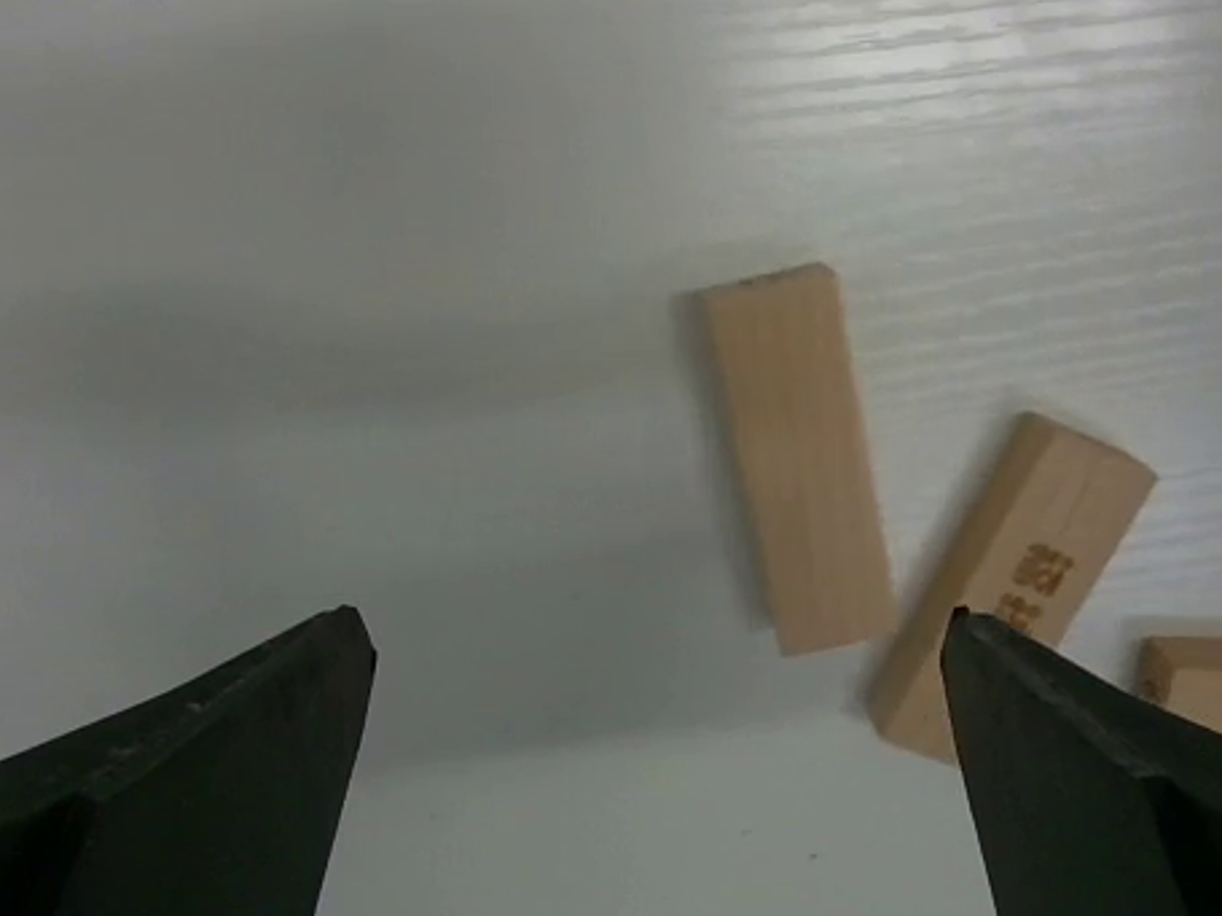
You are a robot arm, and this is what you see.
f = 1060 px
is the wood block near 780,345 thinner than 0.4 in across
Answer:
no
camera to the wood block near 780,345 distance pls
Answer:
0.195 m
